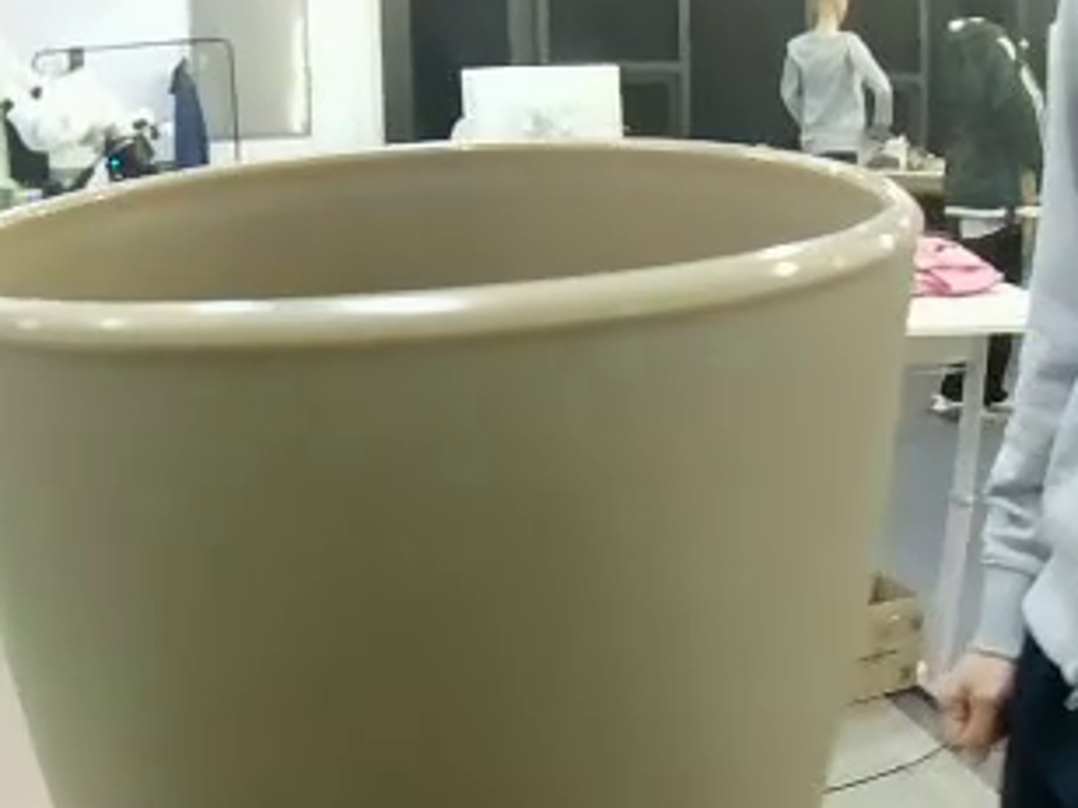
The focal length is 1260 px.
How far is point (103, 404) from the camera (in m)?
0.06
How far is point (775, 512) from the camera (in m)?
0.07
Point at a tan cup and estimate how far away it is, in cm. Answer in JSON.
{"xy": [421, 494], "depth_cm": 6.3}
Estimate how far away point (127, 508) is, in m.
0.07
